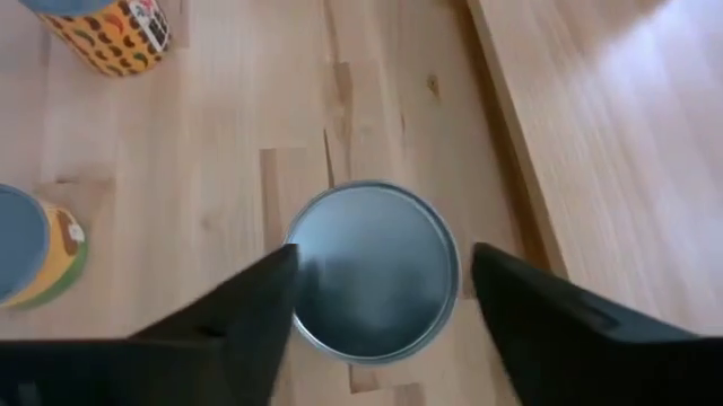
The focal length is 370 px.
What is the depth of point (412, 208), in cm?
14.3
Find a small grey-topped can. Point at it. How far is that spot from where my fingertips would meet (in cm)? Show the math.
Where the fingertips would meet: pixel (392, 266), depth ≈ 10.9 cm
Small grey-topped can: pixel (377, 280), depth ≈ 13.6 cm
Forward = object depth - fingertip depth = 13.6 - 10.9 = 2.7 cm
Right of the fingertips ≈ -0.3 cm
Down from the fingertips ≈ 1.0 cm
Total distance = √(forward² + right² + down²) = √(2.7² + (-0.3)² + 1.0²) = 2.9 cm
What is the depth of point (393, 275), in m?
0.136
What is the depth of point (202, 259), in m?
0.221
